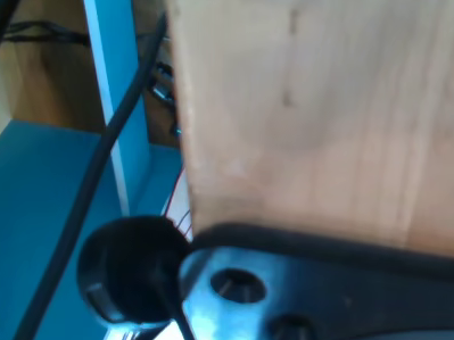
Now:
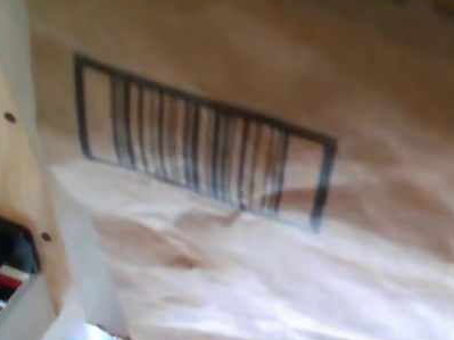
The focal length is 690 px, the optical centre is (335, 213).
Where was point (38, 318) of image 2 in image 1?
out of view
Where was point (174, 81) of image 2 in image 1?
out of view
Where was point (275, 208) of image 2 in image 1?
out of view
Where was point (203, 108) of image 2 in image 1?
out of view
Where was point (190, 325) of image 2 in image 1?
out of view
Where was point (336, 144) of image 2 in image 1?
out of view
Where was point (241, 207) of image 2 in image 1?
out of view
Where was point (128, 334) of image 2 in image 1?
out of view
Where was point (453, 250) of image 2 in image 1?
out of view
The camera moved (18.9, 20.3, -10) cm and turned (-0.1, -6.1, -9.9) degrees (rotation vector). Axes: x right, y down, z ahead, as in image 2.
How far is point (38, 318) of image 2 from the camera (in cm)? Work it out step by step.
Match in image 1: out of view, so can't triangulate
Depth by eye ≈ 51.0 cm
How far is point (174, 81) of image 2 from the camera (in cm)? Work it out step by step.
Match in image 1: out of view, so can't triangulate
Depth by eye ≈ 18.2 cm
